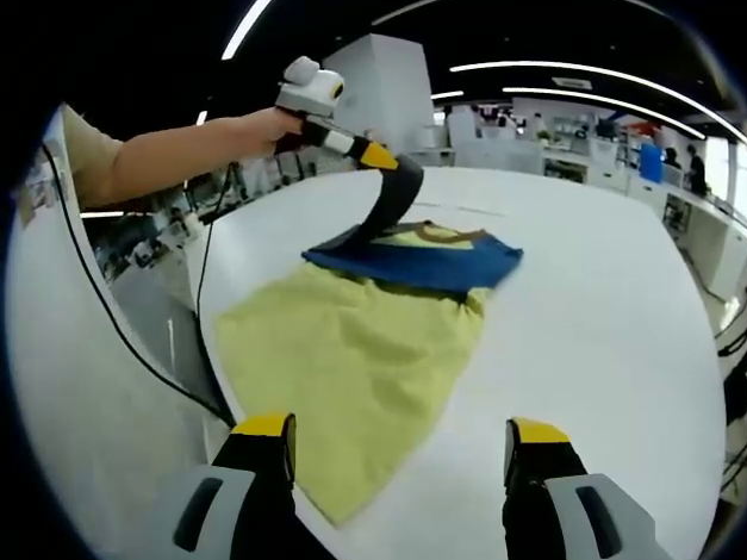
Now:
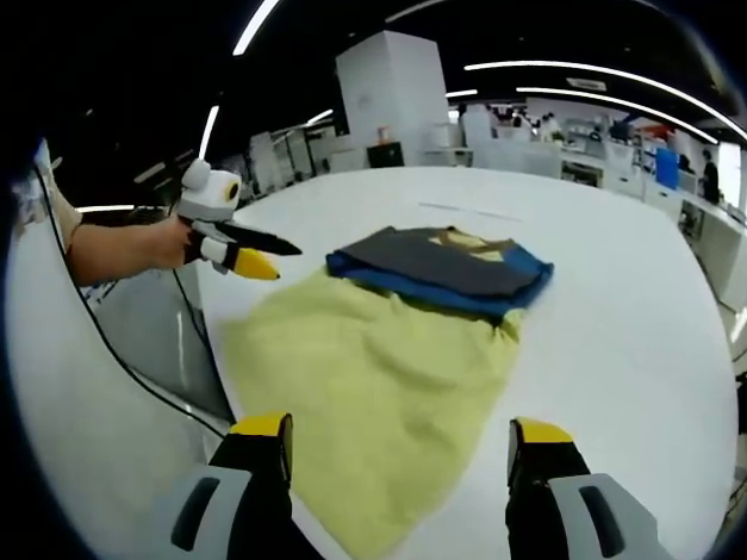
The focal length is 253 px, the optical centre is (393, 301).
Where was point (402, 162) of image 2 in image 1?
hidden
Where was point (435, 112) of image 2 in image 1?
[420, 114]
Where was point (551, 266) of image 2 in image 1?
[519, 251]
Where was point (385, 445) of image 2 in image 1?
[357, 410]
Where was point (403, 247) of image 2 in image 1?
[379, 240]
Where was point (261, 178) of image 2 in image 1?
[249, 183]
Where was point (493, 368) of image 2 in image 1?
[458, 339]
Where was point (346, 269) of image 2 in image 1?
[325, 261]
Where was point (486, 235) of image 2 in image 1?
[461, 227]
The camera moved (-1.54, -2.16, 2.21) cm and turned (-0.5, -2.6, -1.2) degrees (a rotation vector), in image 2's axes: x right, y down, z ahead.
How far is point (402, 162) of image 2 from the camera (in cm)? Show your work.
Same point in image 1: hidden, so can't triangulate
Depth by eye: about 266.3 cm
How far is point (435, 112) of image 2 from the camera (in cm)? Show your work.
Same point in image 1: (420, 114)
Lens distortion: too large to triangulate
Depth by eye: about 257.9 cm
